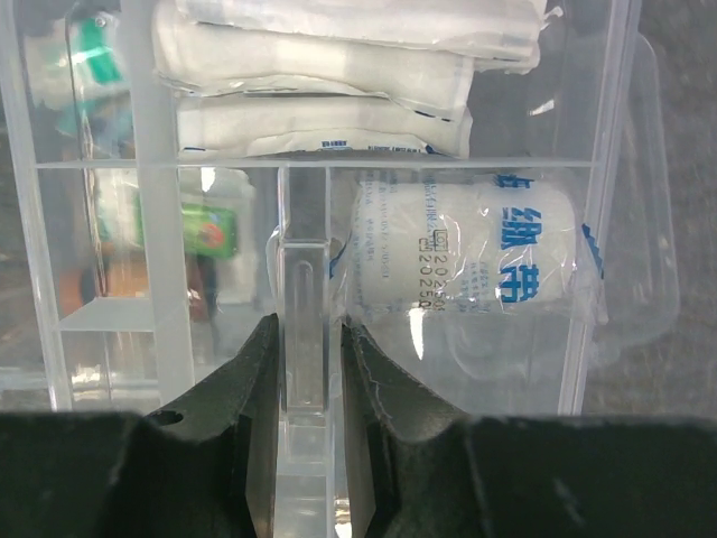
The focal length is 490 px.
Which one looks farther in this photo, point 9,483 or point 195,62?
point 195,62

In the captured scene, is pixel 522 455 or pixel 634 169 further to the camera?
pixel 634 169

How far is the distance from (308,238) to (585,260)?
3.07 inches

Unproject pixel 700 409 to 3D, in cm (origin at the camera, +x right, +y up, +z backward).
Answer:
(27.6, -11.4, -41.6)

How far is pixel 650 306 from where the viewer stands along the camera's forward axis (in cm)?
39.5

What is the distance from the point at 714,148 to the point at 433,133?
1.144 feet

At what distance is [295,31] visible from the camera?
0.401 feet

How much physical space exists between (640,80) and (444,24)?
31.0 cm

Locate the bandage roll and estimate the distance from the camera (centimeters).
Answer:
[466,262], 13.0 centimeters

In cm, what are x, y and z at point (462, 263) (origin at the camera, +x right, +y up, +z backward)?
(2.7, 0.1, -13.0)

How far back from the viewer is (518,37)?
0.126 m

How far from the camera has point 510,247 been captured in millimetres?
128

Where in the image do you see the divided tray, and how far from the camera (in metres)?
(304, 259), 0.136 metres

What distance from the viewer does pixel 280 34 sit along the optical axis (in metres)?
0.124

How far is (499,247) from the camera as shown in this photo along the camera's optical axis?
12.8cm

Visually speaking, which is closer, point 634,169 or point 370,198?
point 370,198

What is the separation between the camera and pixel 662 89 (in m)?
0.368

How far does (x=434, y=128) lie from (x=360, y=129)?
2.0 cm

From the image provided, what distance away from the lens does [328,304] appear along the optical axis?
13.9 centimetres
